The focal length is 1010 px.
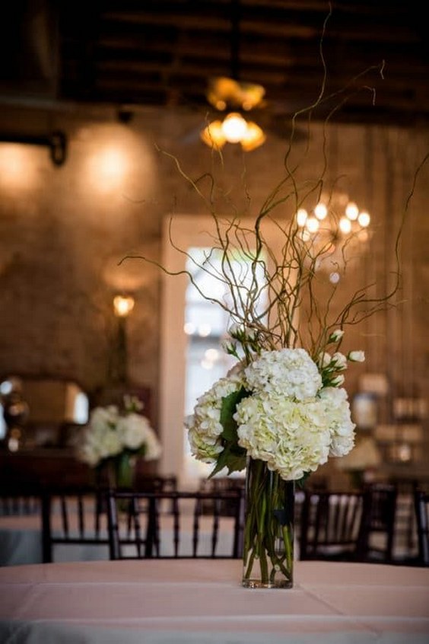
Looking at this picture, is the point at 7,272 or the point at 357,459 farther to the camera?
the point at 7,272

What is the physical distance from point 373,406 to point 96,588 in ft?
30.3

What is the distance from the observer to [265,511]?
205 cm

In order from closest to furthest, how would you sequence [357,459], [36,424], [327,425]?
[327,425], [357,459], [36,424]

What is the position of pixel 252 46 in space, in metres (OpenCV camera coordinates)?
(0.36, -2.66, 9.75)

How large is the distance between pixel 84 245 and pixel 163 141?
1468mm

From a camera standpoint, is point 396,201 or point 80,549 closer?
point 80,549

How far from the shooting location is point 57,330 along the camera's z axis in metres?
10.7

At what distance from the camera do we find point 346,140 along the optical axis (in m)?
11.5

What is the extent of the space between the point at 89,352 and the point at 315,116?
11.2 feet

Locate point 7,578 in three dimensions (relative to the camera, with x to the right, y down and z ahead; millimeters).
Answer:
(-435, 538, 2127)

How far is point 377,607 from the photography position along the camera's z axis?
1829 mm

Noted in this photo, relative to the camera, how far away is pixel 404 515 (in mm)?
8586

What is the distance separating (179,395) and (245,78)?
11.0ft

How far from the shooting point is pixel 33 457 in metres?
9.90

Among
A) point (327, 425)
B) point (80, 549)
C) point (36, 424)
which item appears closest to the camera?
point (327, 425)

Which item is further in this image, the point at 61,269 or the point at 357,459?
the point at 61,269

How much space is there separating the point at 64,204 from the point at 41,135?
808mm

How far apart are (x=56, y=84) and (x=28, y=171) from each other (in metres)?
2.01

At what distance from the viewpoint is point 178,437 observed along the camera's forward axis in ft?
35.1

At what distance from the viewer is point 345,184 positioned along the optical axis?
448 inches

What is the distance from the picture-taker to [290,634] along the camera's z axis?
1547 mm

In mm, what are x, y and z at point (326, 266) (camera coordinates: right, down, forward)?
(1036, -509, 9352)
